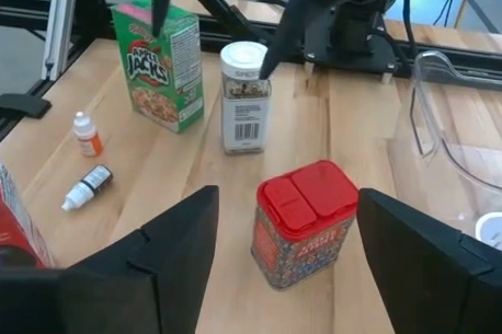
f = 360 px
- Give the lateral move that would center the gripper on the red-lidded jar located at <305, 221>. Answer in a sentence.
- That's 0.6 inches to the right.
- If the end effector travels 3 inches straight along where it's pointed, does it stop short of the red-lidded jar located at <305, 221>? Answer yes or no.
- Yes
- How much higher or lower than the tool line is the red-lidded jar located at <305, 221>, as seen by the wrist camera? Answer in a sentence.
- Offset is 2.8 inches down.
